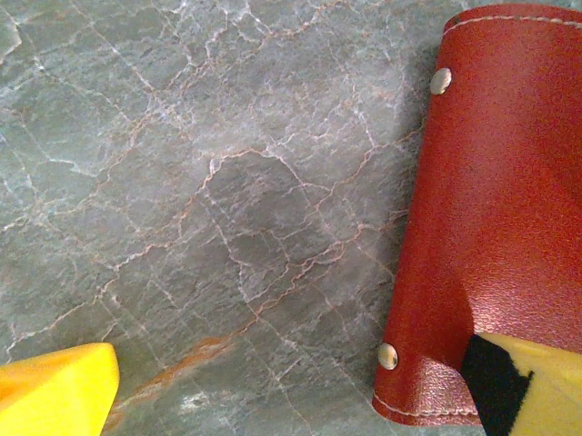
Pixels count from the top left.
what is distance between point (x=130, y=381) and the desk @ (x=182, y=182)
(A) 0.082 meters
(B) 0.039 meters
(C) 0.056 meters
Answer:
C
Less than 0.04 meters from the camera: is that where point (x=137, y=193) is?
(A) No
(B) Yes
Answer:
A
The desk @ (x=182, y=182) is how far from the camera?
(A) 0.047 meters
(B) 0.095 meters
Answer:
B
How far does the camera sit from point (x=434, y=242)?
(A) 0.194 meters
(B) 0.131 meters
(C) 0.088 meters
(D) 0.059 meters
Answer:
C
